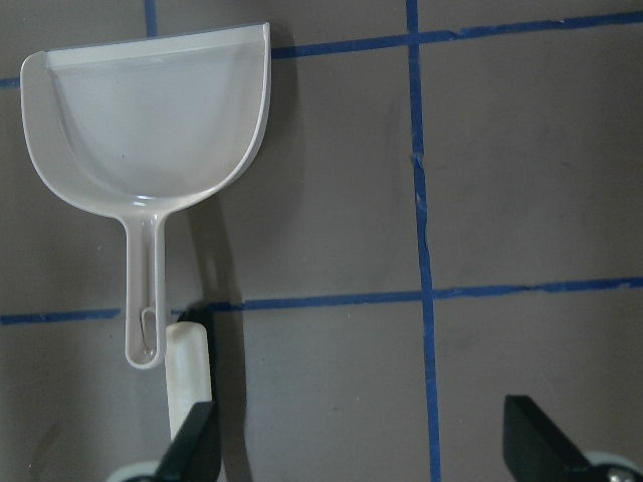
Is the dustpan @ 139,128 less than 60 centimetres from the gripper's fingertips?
Yes.
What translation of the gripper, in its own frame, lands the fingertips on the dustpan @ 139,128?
Left by 19.2 centimetres, up by 13.4 centimetres, forward by 31.0 centimetres.
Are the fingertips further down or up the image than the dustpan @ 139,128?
Down.
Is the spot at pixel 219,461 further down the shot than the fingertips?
Yes.
